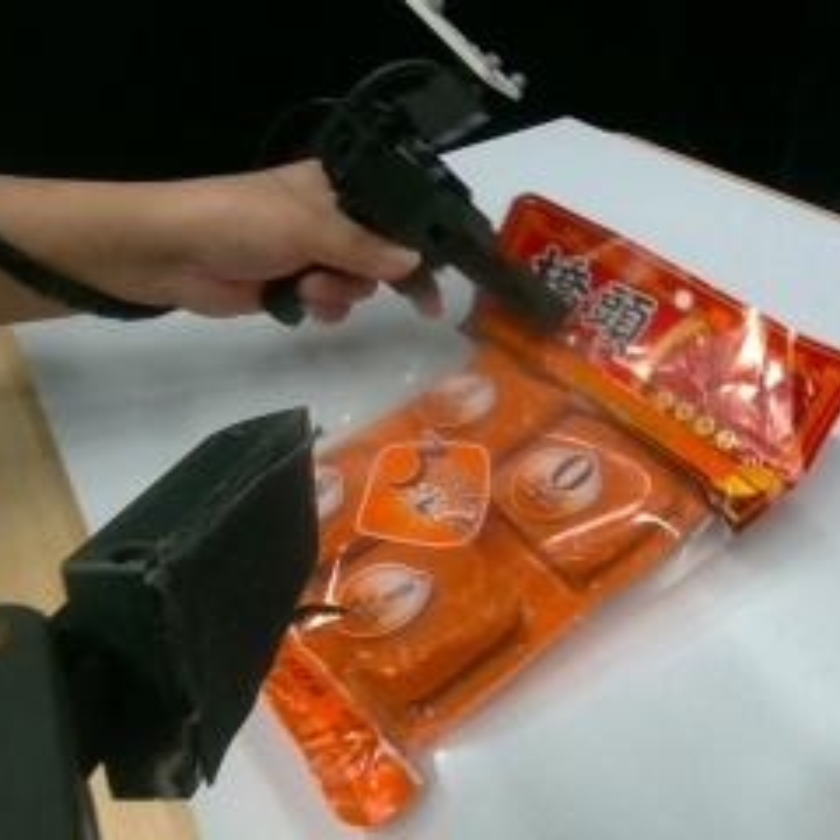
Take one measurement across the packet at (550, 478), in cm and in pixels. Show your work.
Actual size ≈ 23.9 cm
Opposite edges: (320, 775), (702, 283)
Apparent size = √((702 − 320)² + (775 − 283)²) = 623 px
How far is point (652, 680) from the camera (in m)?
0.267
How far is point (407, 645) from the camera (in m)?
0.259
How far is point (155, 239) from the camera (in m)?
0.340
